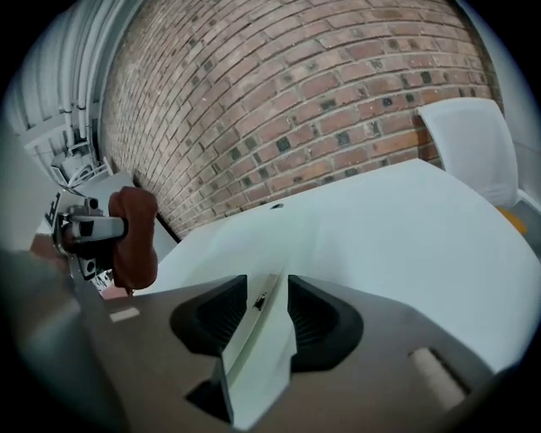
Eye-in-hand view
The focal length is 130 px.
Work out how far the spot at pixel <198, 230> is from the camera's viewpoint. Report lengths in m.
~0.762 meters

The spot at pixel <188, 237>: how much farther than the spot at pixel <314, 214>? Report lengths in m.
~0.454 meters

Give the 3D distance separating the spot at pixel <367, 234> and the spot at pixel <352, 160>. Report lengths in m.
~0.282 meters

In this image, which is closer: the spot at pixel <382, 203> or the spot at pixel <352, 160>?
the spot at pixel <382, 203>

What's the distance to the spot at pixel <367, 234> from the camera position? Report lengths in m.
~0.171 meters

What distance is the spot at pixel <287, 210> from the camera at? Report lengths in m.
~0.376 meters

